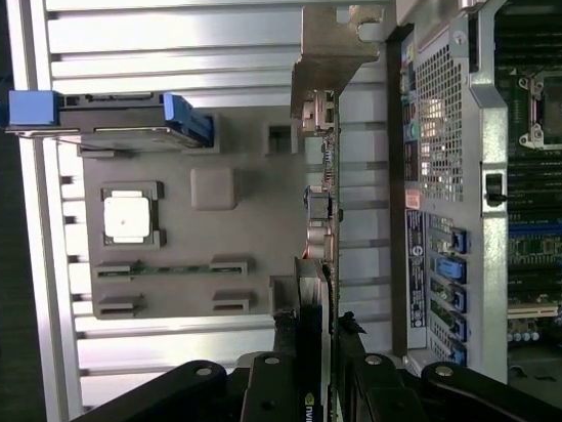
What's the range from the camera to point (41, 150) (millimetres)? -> 408
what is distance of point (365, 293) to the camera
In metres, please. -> 0.415
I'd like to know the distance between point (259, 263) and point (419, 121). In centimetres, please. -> 20.3
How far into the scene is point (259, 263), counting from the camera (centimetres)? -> 40.8
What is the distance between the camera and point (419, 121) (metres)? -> 0.342
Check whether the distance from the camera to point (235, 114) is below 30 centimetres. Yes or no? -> No
